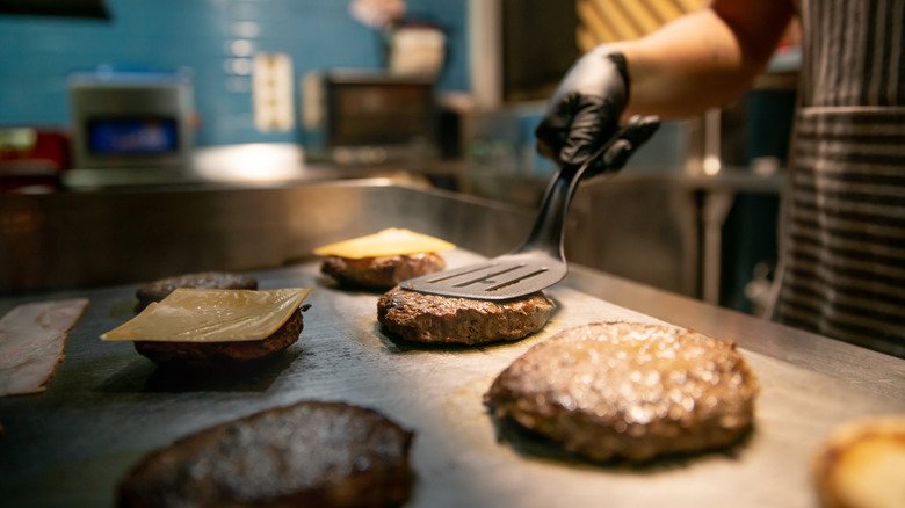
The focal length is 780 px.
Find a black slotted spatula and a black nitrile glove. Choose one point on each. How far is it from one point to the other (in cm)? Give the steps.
Black slotted spatula: at (527, 256), depth ≈ 46.1 cm
Black nitrile glove: at (592, 115), depth ≈ 50.3 cm
Gap across the image ≈ 10.2 cm
Depth gap = 50.3 − 46.1 = 4.2 cm
Total distance = √(gap across the image² + depth gap²) = √(10.2² + 4.2²) = 11.0 cm
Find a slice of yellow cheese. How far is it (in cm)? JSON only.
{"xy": [212, 316], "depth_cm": 39.3}
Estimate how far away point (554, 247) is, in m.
0.461
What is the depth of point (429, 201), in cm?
64.3
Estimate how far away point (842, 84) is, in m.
0.517
